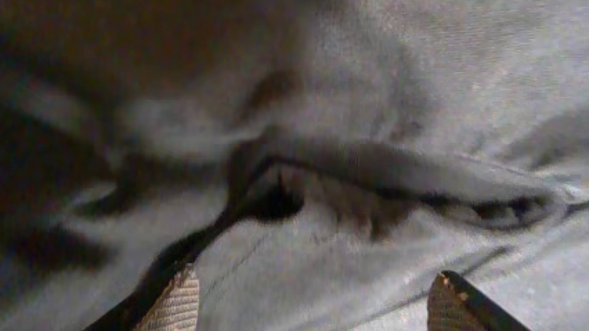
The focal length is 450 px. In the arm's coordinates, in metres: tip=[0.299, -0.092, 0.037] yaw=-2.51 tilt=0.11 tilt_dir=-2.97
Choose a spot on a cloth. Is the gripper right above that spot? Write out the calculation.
Cloth: at (537, 43)
Where the gripper would land: (300, 180)
Error right in the picture: about 0.067 m
Error up in the picture: about 0.037 m
Picture right, in the arm's axes = (cos(yaw), sin(yaw)) = (cos(-2.51), sin(-2.51)) = (-0.807, -0.590)
Picture up, in the arm's axes = (-sin(yaw), cos(yaw)) = (0.590, -0.807)
Move = error right * picture right + error up * picture up = 0.067 * (-0.807, -0.590) + 0.037 * (0.590, -0.807) = (-0.032, -0.069) m
Target = tip + move = (0.299, -0.092) + (-0.032, -0.069) = (0.267, -0.161) m
Length of the move = sqrt((-0.032)^2 + (-0.069)^2) = 0.076 m
Lined up (within 0.02 m)? 0.076 >= 0.02, so no
